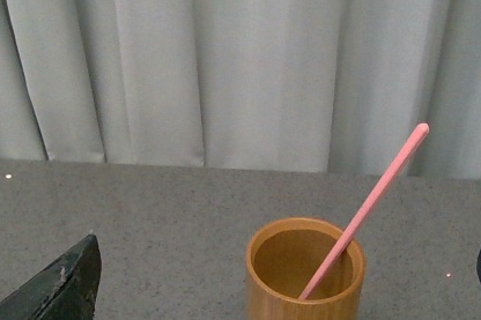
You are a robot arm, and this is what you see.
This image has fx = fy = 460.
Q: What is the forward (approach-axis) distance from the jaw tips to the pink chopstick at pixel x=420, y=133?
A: Along the gripper's pointing direction, the pink chopstick at pixel x=420, y=133 lies ahead of the fingertips by 0.187 metres.
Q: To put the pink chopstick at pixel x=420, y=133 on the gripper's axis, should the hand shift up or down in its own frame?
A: In the end effector's frame, pointing straight at the pink chopstick at pixel x=420, y=133 requires the gripper to move down.
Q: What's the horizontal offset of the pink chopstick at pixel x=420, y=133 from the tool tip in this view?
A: Relative to the jaws, the side-to-side position of the pink chopstick at pixel x=420, y=133 is 0.107 metres right.
